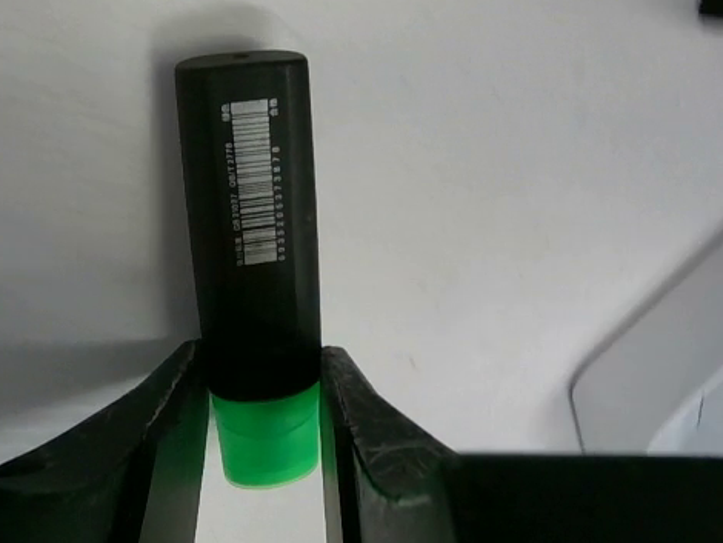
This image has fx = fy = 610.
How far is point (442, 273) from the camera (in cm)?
20.0
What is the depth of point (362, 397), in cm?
10.6
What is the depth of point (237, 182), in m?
0.115
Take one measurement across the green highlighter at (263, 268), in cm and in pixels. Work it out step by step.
Actual span ~ 2.7 cm
Edge pixels: (193, 273), (318, 265)
Span in pixels = sqrt((318 - 193)**2 + (273 - 265)**2) = 125 px
